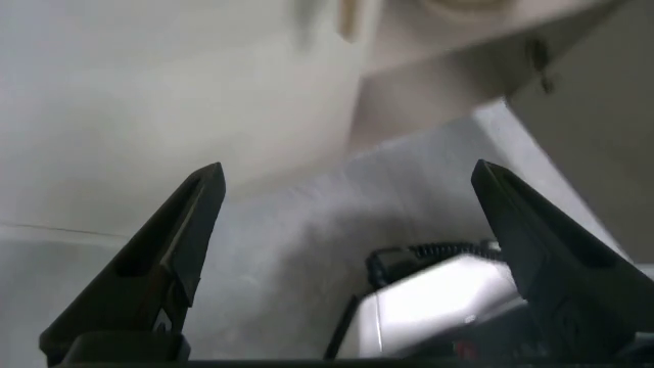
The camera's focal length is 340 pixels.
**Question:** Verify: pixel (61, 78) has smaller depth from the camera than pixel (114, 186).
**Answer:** yes

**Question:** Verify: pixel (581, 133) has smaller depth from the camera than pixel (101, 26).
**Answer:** no

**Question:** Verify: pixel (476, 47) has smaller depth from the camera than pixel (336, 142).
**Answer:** no

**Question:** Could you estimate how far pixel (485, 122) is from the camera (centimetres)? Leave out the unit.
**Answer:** 81.1

